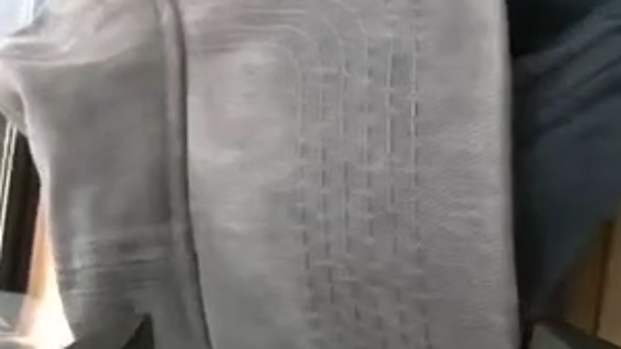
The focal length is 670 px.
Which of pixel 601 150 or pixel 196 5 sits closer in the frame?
pixel 601 150

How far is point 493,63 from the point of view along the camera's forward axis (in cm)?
11.0

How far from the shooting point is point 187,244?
13.1 centimetres

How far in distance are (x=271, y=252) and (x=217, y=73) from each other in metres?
0.04

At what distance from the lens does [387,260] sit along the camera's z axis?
11.4 centimetres

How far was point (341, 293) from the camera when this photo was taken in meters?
0.12

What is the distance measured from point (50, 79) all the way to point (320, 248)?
0.07 m

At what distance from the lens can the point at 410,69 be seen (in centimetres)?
11.5

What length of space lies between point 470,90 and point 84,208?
3.08 inches

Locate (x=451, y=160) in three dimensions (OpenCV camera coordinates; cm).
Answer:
(2.3, -0.2, 11.0)

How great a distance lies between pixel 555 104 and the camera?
11.3 centimetres

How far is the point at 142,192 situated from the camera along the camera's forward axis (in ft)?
0.44

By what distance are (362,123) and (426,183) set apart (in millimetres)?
15

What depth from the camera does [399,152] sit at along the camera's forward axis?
11.4 cm

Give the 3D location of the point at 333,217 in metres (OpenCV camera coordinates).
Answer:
(0.004, 0.008, 0.117)

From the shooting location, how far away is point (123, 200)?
0.13 m

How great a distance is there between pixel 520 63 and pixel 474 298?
41 millimetres

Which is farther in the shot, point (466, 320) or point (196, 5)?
point (196, 5)

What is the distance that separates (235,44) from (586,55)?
2.45 inches

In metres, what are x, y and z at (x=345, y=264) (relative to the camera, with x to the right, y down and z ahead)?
(0.006, 0.016, 0.117)
